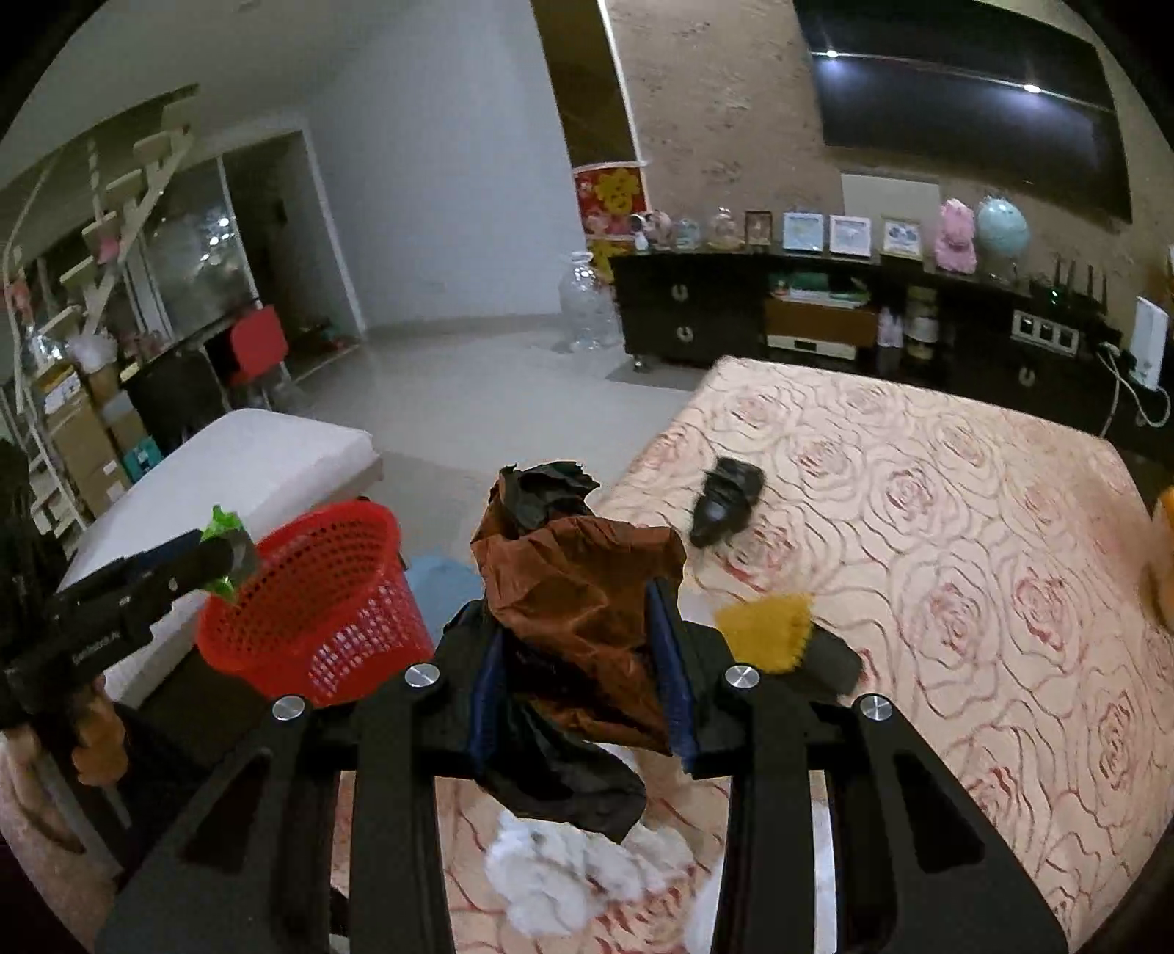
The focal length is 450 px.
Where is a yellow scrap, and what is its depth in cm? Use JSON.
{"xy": [767, 627], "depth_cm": 20.9}
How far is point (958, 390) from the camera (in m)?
0.91
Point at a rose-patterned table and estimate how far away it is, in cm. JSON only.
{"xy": [917, 528], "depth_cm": 30.4}
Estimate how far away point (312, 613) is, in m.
0.40
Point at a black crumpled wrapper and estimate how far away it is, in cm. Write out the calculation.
Location: (723, 499)
Edge pixels: (711, 545), (742, 461)
Size in pixels = sqrt((742 - 711)**2 + (545 - 461)**2) = 90 px
Real size ~ 7.0 cm
Depth = focal length * real size / size in pixels = 450 * 7.0 / 90 = 35.0 cm
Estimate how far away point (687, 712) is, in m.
0.07
